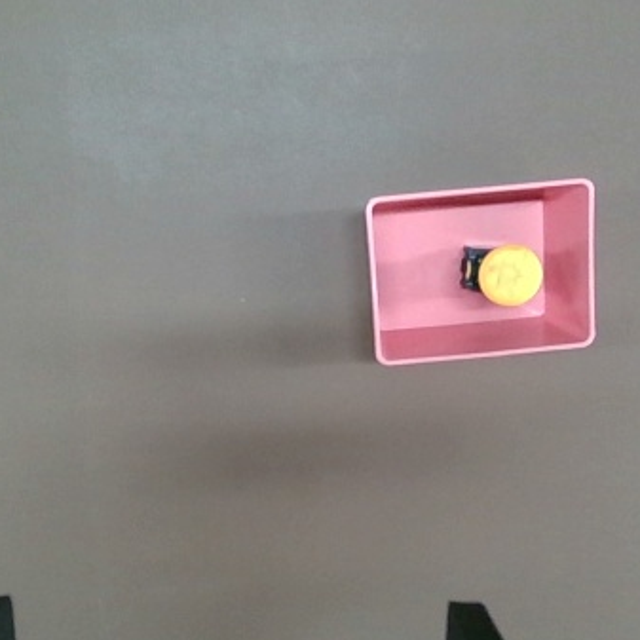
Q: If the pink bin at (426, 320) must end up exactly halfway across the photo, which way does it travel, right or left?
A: left
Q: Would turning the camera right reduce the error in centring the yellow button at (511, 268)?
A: yes
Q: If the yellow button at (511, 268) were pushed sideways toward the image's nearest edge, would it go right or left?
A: right
